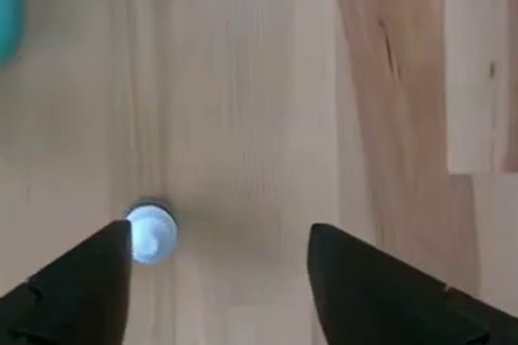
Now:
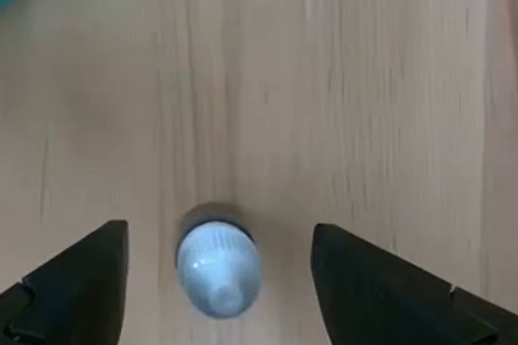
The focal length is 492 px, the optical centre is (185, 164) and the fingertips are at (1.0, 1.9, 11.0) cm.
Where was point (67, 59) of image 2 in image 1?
[48, 97]
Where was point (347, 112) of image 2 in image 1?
[244, 132]
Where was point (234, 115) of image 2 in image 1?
[164, 135]
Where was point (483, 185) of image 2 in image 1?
[339, 183]
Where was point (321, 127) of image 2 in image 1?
[226, 142]
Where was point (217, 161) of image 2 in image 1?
[153, 167]
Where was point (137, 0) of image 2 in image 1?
[97, 54]
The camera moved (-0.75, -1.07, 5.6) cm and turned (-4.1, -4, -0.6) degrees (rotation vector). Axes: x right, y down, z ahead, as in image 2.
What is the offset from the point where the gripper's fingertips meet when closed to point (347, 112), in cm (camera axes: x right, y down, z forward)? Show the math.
Match in image 1: (244, 132)
Lens distortion: small
Without the rotation = (244, 132) rotated by (4.1, 4, 0.6) degrees = (280, 97)
Disparity in x = 280 − 347 = -67 px
Pixels from centre = 280 − 185 = 95 px
Depth = (focal length × move right − pixels from centre × move ahead) / disparity = (492 × (-0.75) − 95 × 5.6) / (-67) = (-369 − 532) / (-67) = -901 / (-67) = 13.4 cm
Right of the camera = (x − centre x) × depth / focal length = (347 − 185) × 13.4 / 492 = 4.4 cm
Down from the camera = (y − centre y) × depth / focal length = (112 − 164) × 13.4 / 492 = -1.4 cm
From the fingertips = (right, down, depth) − fingertips = (4.4, -1.4, 13.4) − (1.0, 1.9, 11.0) = (3.4, -3.3, 2.4) cm
Would the fingertips close on that exact spot? no
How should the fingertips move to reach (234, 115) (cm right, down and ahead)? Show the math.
Match in image 1: (164, 135)
Lens distortion: small
Without the rotation = (164, 135) rotated by (4.1, 4, 0.6) degrees = (199, 99)
Disparity in x = 199 − 234 = -35 px
Pixels from centre = 199 − 185 = 14 px
Depth = (focal length × move right − pixels from centre × move ahead) / disparity = (492 × (-0.75) − 14 × 5.6) / (-35) = (-369 − 78.4) / (-35) = -447.4 / (-35) = 12.8 cm
Right of the camera = (x − centre x) × depth / focal length = (234 − 185) × 12.8 / 492 = 1.3 cm
Down from the camera = (y − centre y) × depth / focal length = (115 − 164) × 12.8 / 492 = -1.3 cm
From the fingertips = (right, down, depth) − fingertips = (1.3, -1.3, 12.8) − (1.0, 1.9, 11.0) = (0.3, -3.2, 1.8) cm
Would the fingertips close on that exact spot? no
